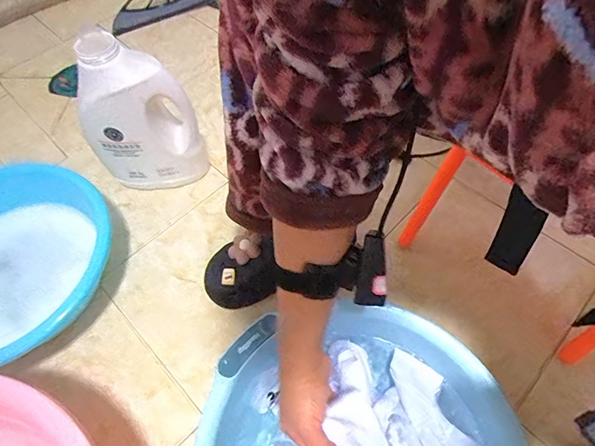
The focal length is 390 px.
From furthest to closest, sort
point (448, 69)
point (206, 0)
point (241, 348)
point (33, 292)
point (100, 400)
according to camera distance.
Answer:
point (206, 0)
point (33, 292)
point (100, 400)
point (241, 348)
point (448, 69)

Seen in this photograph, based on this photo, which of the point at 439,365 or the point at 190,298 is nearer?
the point at 439,365

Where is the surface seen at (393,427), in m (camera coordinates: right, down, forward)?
(0.119, 0.256, 0.494)

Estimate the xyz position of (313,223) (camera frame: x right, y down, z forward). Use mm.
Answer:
(13, 1, 333)

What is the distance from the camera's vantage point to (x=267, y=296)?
25.91 inches

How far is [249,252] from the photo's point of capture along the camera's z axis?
61.9 cm

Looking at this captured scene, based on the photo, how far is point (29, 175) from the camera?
71.9 centimetres

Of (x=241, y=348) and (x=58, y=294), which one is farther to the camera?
(x=58, y=294)

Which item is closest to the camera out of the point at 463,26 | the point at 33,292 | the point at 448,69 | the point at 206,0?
the point at 463,26

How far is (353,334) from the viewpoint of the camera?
0.552m

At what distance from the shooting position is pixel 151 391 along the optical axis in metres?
0.599

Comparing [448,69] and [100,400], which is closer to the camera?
[448,69]

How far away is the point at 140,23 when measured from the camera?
44.00 inches

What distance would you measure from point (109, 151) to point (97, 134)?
4.8 cm

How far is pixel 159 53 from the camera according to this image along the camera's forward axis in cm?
104.9

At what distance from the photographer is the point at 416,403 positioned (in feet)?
1.711

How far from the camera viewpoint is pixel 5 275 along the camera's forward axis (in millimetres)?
683

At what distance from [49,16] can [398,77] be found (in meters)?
1.427

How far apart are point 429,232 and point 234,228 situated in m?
0.366

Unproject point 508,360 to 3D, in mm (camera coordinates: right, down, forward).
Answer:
(323, 211, 609)

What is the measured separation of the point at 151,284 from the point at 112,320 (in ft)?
0.276

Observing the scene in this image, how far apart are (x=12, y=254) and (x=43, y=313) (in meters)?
0.126
